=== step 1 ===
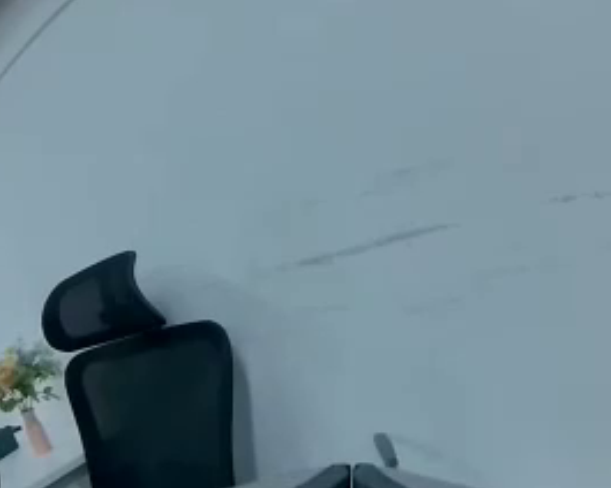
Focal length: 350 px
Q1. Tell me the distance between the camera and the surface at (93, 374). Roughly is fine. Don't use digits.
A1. Twenty-seven inches

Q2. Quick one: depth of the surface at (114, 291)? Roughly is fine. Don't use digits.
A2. Twenty-five inches

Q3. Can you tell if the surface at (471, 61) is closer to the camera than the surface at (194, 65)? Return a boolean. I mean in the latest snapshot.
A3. True

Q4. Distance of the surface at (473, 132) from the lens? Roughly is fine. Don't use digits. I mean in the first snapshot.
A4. Twenty-one inches

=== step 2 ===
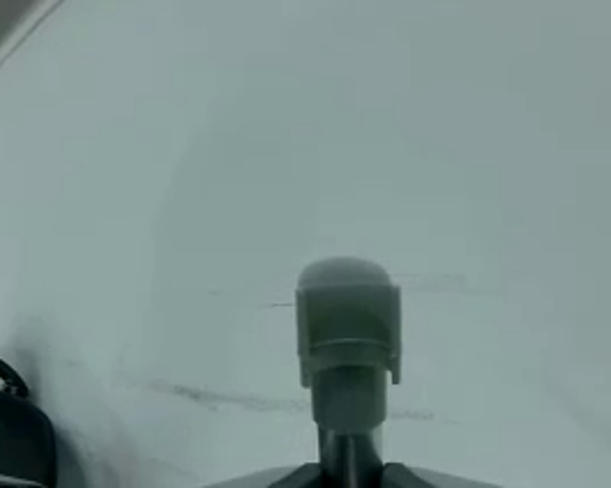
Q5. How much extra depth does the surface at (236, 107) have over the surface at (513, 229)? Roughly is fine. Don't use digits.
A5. Six inches

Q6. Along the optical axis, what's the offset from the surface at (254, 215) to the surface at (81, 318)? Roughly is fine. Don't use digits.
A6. Four inches

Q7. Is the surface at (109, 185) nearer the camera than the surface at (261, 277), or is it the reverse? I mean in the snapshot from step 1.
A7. The surface at (261, 277)

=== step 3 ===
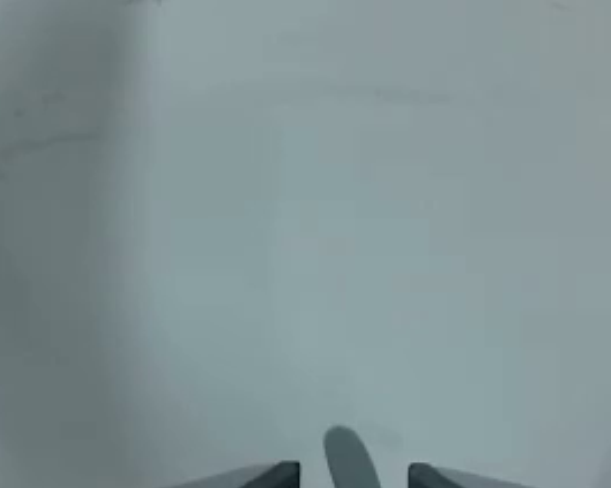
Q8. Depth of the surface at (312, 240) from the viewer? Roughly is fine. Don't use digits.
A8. Eleven inches

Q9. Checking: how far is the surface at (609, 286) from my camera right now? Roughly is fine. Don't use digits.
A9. Ten inches

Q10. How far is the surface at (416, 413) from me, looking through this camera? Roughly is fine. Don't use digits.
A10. Eleven inches

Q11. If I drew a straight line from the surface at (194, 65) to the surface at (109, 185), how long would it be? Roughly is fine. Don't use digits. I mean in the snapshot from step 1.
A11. Thirteen inches

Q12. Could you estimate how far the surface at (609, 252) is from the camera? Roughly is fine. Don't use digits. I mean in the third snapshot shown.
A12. Ten inches

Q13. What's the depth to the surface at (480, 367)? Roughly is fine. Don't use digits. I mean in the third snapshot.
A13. Ten inches

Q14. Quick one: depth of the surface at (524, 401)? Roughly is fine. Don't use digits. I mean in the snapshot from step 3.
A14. Ten inches

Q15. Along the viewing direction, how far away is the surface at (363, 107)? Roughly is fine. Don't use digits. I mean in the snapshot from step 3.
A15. Ten inches

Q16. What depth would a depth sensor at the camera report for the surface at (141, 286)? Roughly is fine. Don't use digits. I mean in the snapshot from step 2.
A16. Fifteen inches

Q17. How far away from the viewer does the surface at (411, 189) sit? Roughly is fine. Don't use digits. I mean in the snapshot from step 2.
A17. Eleven inches

